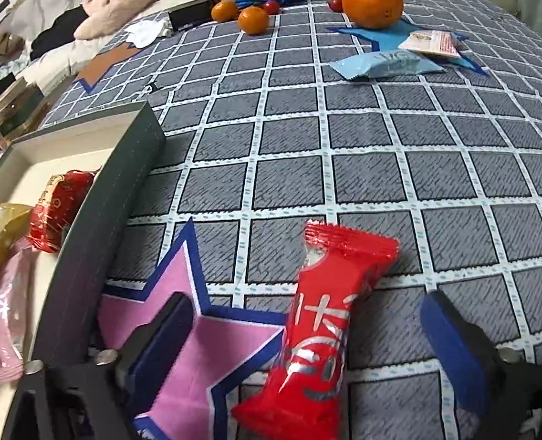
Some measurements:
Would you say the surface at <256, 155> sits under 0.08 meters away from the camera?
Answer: no
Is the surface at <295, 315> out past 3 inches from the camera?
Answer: yes
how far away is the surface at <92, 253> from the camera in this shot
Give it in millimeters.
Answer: 130 millimeters
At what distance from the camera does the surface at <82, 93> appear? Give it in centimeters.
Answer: 30.4 centimeters
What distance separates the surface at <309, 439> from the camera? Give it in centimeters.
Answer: 7.7 centimeters
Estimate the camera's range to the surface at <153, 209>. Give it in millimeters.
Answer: 162 millimeters
